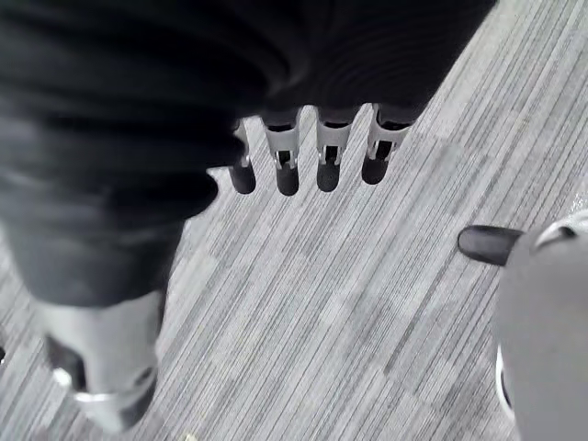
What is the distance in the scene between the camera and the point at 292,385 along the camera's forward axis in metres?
0.59

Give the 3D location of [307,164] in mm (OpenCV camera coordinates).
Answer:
(50, -160, 670)

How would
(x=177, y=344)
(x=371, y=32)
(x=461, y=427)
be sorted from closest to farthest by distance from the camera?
(x=371, y=32) → (x=461, y=427) → (x=177, y=344)

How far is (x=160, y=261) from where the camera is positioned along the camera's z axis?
0.07 meters

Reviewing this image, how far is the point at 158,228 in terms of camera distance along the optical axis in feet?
0.21

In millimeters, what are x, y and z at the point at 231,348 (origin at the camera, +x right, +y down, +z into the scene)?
(-127, 273, 647)

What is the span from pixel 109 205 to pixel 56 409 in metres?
1.06

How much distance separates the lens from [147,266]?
0.07 m

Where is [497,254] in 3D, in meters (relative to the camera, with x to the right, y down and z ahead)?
(0.375, 0.042, 0.494)

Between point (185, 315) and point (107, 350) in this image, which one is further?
point (185, 315)

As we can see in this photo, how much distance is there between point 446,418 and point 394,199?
1.364 ft

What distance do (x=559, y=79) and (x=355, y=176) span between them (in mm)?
420

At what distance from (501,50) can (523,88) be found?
98 mm

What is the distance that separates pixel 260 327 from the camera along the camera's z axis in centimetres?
63.4

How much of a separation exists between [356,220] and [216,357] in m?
0.45

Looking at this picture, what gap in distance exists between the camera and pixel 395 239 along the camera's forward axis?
570 millimetres

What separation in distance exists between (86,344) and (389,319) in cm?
56.5

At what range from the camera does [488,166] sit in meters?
0.53

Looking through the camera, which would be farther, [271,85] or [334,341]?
[334,341]

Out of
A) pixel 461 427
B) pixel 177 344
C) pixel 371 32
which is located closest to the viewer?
pixel 371 32

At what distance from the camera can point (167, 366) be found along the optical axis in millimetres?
690

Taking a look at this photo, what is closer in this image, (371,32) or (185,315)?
(371,32)

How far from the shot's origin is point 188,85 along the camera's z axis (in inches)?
2.04
